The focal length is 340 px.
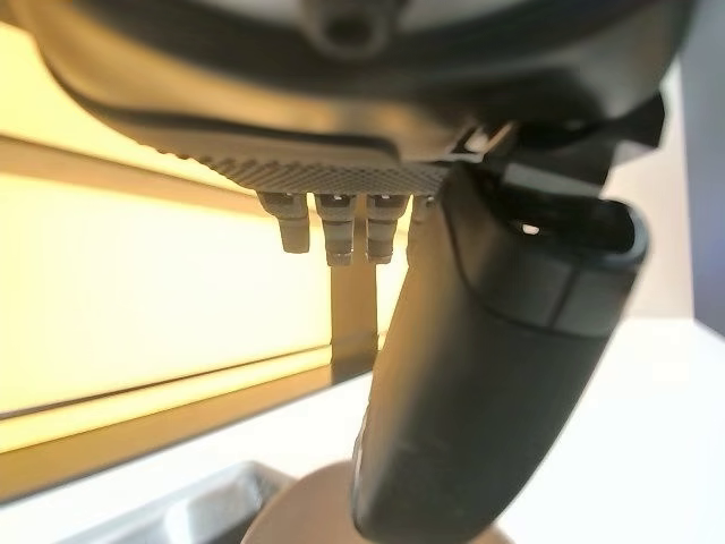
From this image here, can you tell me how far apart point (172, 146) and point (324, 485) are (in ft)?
0.515

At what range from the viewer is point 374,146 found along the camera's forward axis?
6.3 centimetres

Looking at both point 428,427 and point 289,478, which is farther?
point 289,478

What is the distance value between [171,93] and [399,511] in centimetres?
9.5

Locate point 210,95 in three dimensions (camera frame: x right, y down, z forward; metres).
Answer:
(-0.025, -0.029, 0.052)

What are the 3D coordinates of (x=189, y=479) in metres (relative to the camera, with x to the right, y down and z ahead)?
(-0.159, 0.163, 0.297)

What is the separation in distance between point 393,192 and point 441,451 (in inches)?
2.56

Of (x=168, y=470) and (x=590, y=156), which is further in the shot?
(x=168, y=470)

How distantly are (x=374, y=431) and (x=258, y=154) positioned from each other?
67 mm

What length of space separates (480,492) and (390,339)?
1.43 inches

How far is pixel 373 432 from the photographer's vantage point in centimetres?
8.4

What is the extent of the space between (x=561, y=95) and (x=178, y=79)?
0.175 feet

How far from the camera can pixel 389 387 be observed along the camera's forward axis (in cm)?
7.6

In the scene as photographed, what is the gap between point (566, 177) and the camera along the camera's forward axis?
0.052 metres

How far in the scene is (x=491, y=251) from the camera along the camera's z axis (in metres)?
0.053

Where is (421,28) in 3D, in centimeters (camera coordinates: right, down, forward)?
(0.5, -3.1, 4.2)

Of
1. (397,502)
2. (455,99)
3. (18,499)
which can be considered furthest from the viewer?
(18,499)

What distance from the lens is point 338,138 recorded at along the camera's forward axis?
0.062 meters

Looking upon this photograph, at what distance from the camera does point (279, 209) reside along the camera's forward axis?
12.1 cm

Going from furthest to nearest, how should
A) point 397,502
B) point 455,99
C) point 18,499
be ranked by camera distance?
point 18,499
point 397,502
point 455,99

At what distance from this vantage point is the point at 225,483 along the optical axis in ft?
1.015

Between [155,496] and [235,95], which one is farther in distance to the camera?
[155,496]

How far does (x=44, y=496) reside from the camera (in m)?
0.260
